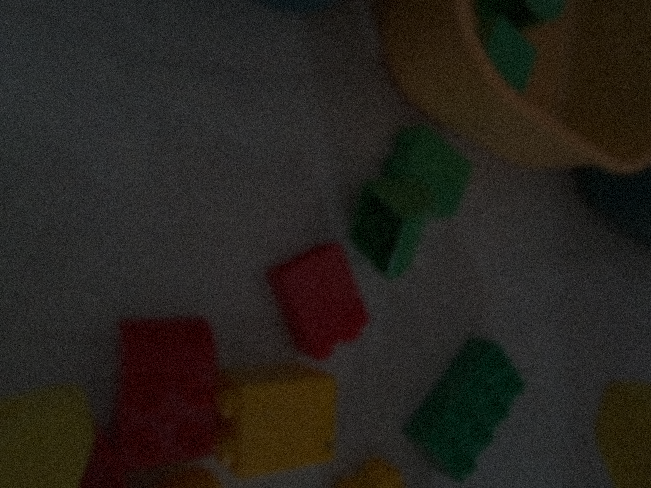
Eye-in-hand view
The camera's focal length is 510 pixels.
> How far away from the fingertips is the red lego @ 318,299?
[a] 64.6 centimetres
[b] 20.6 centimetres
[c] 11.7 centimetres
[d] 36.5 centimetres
c
